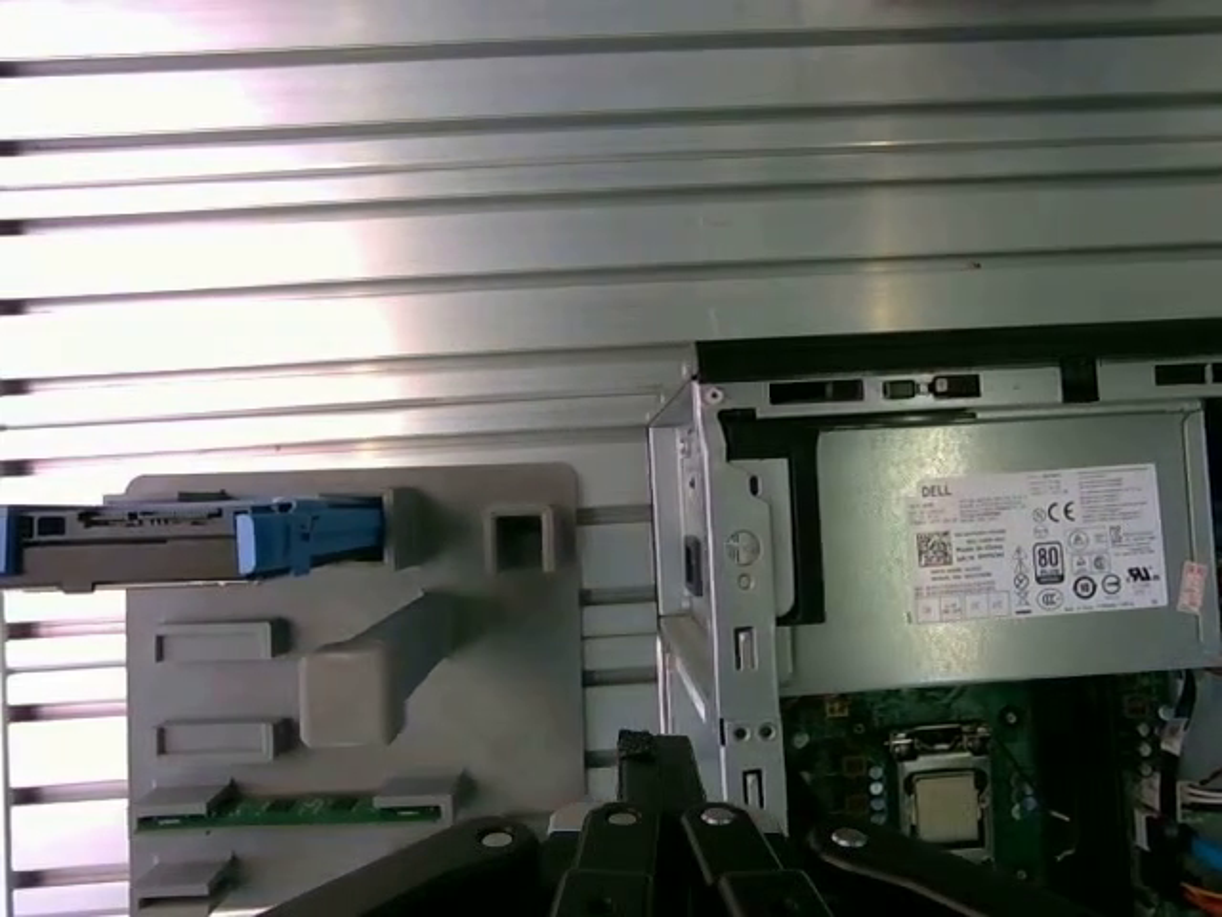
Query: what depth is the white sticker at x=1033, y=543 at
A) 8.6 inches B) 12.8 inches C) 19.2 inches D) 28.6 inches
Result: A) 8.6 inches
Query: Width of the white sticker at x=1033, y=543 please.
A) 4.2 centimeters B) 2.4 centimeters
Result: A) 4.2 centimeters
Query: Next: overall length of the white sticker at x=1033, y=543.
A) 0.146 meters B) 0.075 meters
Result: B) 0.075 meters
